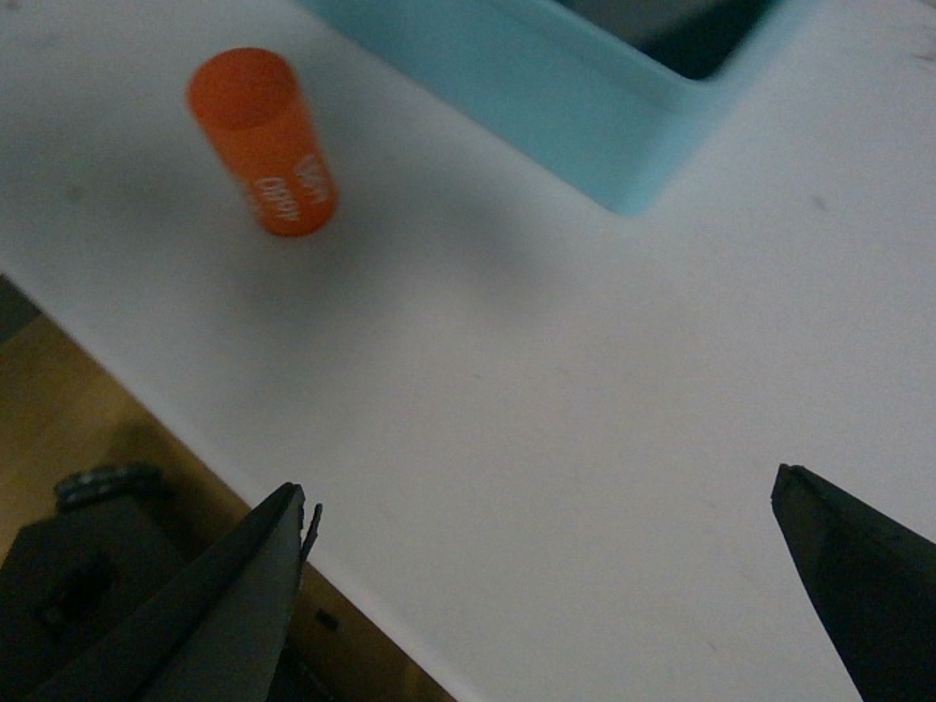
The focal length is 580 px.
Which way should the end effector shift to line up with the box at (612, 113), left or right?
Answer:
right
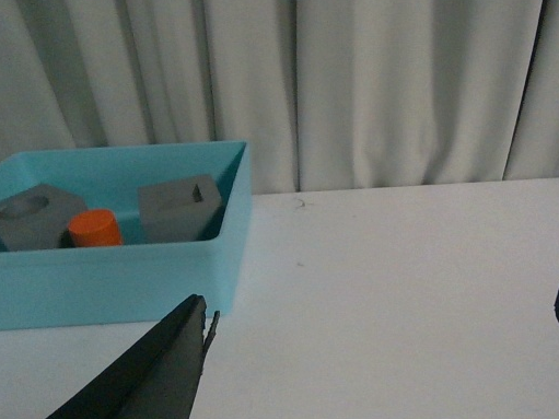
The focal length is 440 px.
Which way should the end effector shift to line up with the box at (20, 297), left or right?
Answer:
left
